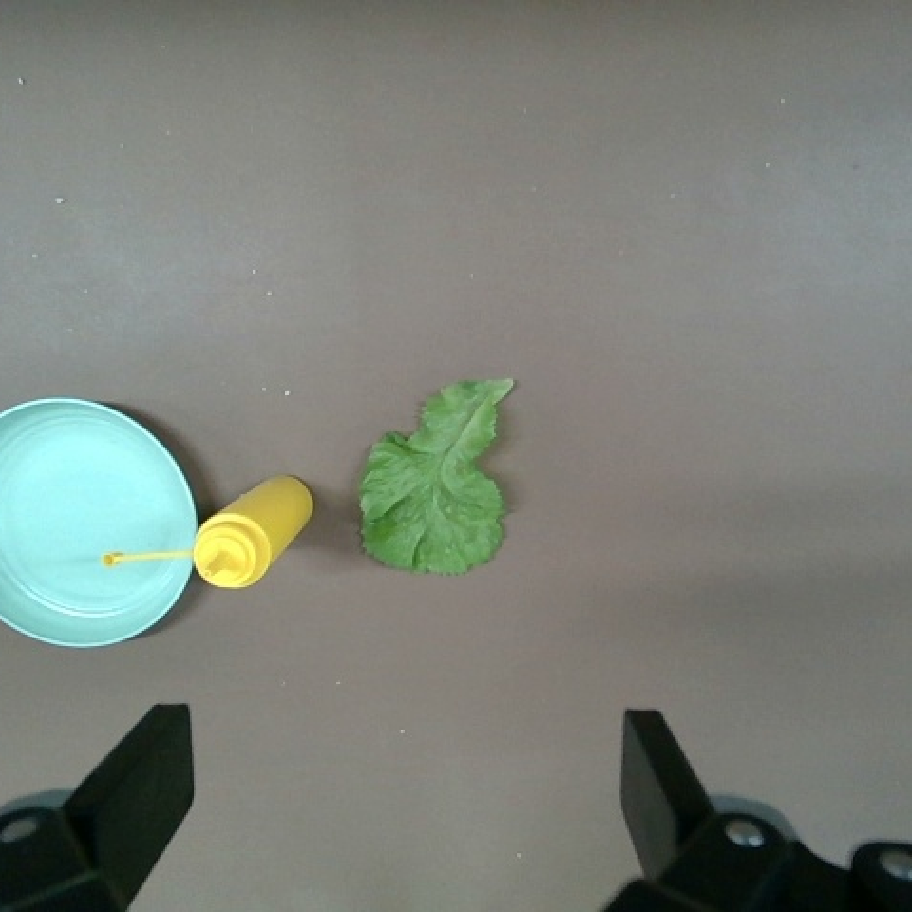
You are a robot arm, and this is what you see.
- If the arm slides the leaf at (430, 508) to the left in the image, does that move it away from or toward the yellow squeeze bottle at (240, 540)?
- toward
- Does moving the leaf at (430, 508) leftward, as the camera sees it, eat into the gap between it and the yellow squeeze bottle at (240, 540)?
- yes
